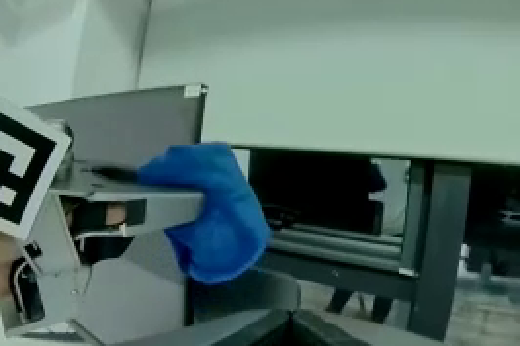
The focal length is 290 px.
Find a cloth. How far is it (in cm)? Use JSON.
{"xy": [212, 210], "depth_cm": 24.5}
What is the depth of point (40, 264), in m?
0.15
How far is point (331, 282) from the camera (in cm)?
67.0
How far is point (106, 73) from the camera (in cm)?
81.1
